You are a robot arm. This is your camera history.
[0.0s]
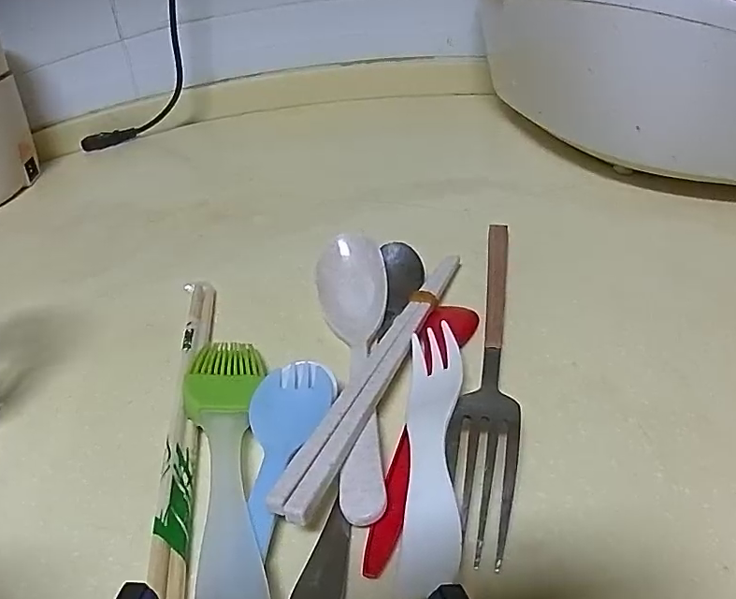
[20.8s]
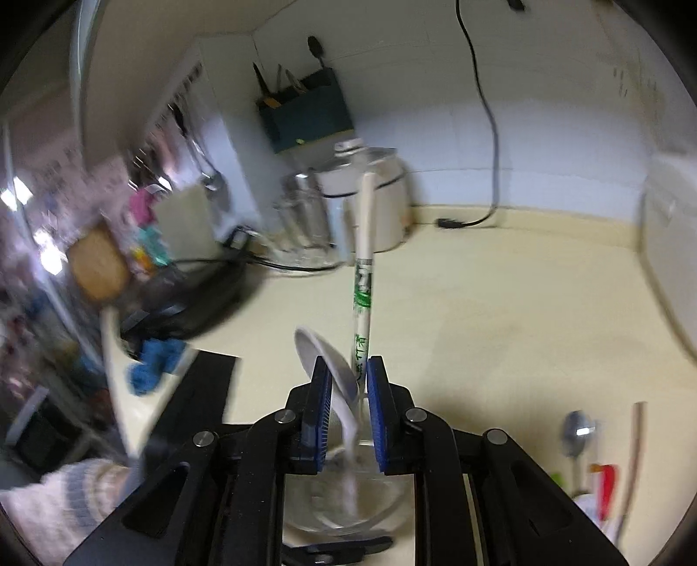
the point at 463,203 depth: 512 millimeters.
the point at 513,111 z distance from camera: 328 millimeters.
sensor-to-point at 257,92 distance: 533 millimeters.
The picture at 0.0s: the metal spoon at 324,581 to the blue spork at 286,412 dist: 64 millimeters.
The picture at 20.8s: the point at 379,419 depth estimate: 79 millimeters.
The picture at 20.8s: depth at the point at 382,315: 375 millimeters.
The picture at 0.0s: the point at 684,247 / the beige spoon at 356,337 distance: 216 millimeters.
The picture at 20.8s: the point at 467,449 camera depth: 66 millimeters.
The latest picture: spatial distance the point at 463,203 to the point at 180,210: 589 millimeters.
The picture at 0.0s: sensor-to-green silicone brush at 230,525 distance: 158 millimeters.
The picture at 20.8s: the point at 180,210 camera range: 445 millimeters.
